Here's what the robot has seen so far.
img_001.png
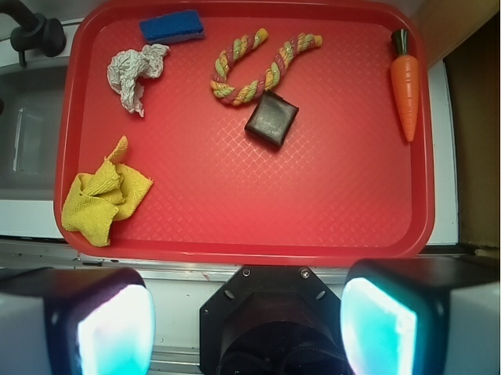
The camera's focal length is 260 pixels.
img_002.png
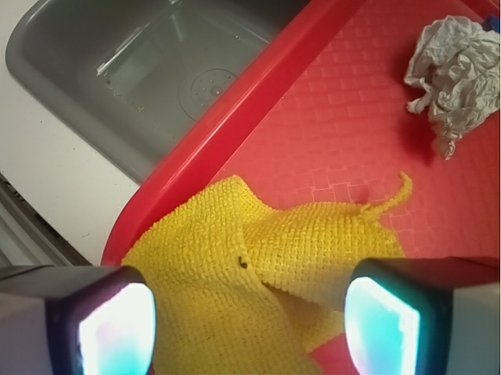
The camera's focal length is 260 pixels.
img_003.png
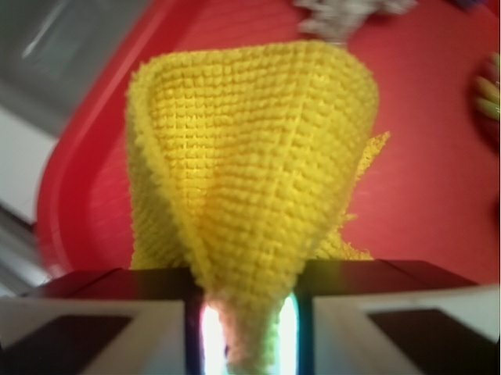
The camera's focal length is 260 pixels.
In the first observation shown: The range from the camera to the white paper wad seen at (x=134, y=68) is 270 mm.
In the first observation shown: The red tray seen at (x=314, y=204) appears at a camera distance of 280 mm.
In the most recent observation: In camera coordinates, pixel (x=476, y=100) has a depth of 130 mm.
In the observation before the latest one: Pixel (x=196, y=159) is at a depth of 109 mm.
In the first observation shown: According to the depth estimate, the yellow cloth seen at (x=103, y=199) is 258 mm from the camera.
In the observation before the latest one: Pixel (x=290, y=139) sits 128 mm from the camera.
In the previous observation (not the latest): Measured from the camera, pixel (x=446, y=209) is 117 mm away.
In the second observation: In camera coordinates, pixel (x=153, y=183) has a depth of 106 mm.
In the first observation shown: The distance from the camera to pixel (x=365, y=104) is 285 mm.
